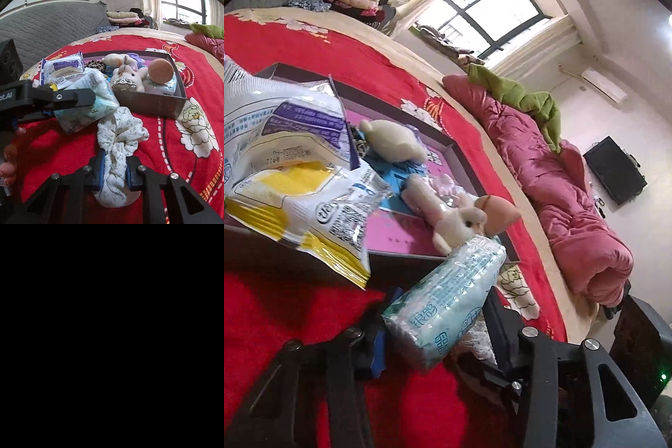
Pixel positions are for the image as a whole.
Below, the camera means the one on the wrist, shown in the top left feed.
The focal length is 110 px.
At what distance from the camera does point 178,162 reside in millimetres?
94

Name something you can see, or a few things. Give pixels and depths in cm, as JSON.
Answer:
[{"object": "red bedspread", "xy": [193, 82], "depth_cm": 19.3}, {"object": "box", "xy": [150, 103], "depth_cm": 13.5}, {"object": "red bed", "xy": [176, 137], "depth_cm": 11.4}]

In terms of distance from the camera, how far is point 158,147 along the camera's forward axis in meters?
0.113

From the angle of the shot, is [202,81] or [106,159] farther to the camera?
[202,81]

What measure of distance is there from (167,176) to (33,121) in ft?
0.606

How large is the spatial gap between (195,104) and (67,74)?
252 millimetres

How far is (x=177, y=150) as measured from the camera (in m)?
0.103

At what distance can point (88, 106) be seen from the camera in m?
0.111

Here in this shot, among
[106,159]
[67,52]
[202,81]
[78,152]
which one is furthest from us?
[67,52]

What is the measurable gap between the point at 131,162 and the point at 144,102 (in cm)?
8.3

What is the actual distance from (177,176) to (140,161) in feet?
0.119

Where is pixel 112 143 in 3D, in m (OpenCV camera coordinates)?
(0.000, 0.031, 0.102)

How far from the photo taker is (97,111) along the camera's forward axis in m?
0.117

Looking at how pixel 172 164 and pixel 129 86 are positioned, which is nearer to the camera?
pixel 172 164

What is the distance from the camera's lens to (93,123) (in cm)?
15.1

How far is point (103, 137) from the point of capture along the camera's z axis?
0.364ft

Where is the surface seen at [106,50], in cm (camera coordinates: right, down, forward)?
(-2.7, -26.1, 39.2)

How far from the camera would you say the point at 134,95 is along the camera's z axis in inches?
5.26
